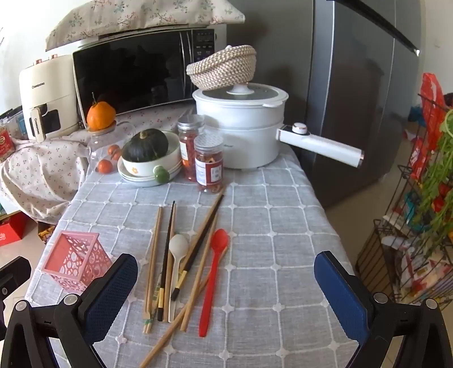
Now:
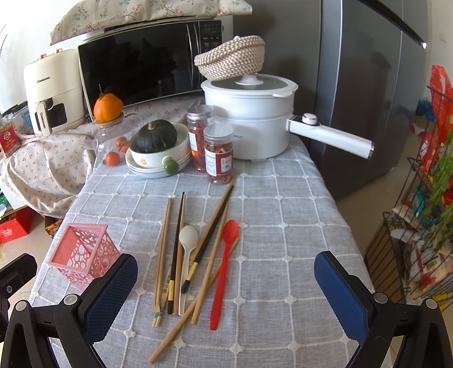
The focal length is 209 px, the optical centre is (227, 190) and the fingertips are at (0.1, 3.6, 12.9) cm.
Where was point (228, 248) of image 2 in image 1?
[217, 256]
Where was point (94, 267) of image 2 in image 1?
[86, 274]
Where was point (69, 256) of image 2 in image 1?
[62, 263]
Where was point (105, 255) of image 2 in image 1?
[96, 263]
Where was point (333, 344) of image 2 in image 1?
[321, 350]
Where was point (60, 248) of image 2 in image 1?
[53, 254]
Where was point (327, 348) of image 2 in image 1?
[316, 355]
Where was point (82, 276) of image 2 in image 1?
[74, 283]
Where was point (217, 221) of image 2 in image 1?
[206, 230]
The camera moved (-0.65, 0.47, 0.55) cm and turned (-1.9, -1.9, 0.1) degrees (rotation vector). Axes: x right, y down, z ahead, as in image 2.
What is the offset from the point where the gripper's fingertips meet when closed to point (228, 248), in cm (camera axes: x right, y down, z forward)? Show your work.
Match in image 1: (217, 256)
Lens distortion: small
Corrected for the turn = (217, 256) rotated by (1.9, 1.9, -0.1) degrees = (224, 248)
Shift in x = 224 - 228 = -4 px, too small to triangulate
Depth by eye ≈ 32.4 cm
Right of the camera ≈ 0.2 cm
Down from the camera ≈ 9.2 cm
From the fingertips = (right, down, depth) - fingertips = (0.2, 9.2, 32.4) - (0.1, 3.6, 12.9) = (0.1, 5.6, 19.5) cm
Would closing now pinch that exact spot? no
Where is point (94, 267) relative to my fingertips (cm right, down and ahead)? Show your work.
Match in image 1: (86, 274)
Lens distortion: too large to triangulate
Depth by eye ≈ 20.3 cm
Right of the camera ≈ -16.0 cm
Down from the camera ≈ 9.3 cm
From the fingertips = (right, down, depth) - fingertips = (-16.0, 9.3, 20.3) - (0.1, 3.6, 12.9) = (-16.1, 5.7, 7.4) cm
Would closing now pinch that exact spot? no
